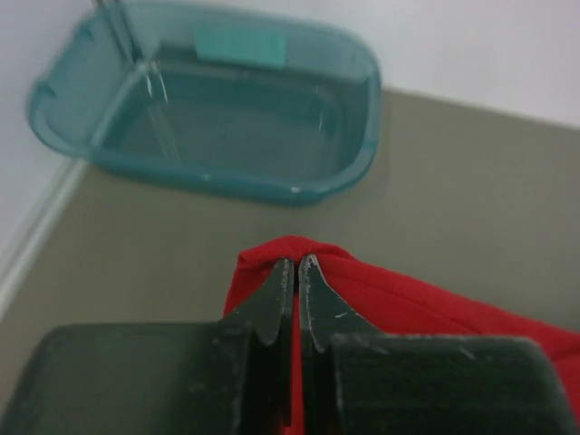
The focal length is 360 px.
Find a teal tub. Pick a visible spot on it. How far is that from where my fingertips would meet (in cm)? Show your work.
Where the fingertips would meet: pixel (296, 263), depth ~ 14.9 cm
Teal tub: pixel (227, 119), depth ~ 48.6 cm
Ahead = object depth - fingertip depth = 48.6 - 14.9 = 33.7 cm
Right of the fingertips ~ -9.3 cm
Down from the fingertips ~ -15.5 cm
Total distance = sqrt(ahead**2 + right**2 + down**2) = sqrt(33.7**2 + (-9.3)**2 + (-15.5)**2) = 38.2 cm
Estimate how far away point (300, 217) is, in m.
0.42
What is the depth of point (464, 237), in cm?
41.7
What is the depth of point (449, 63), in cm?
47.1
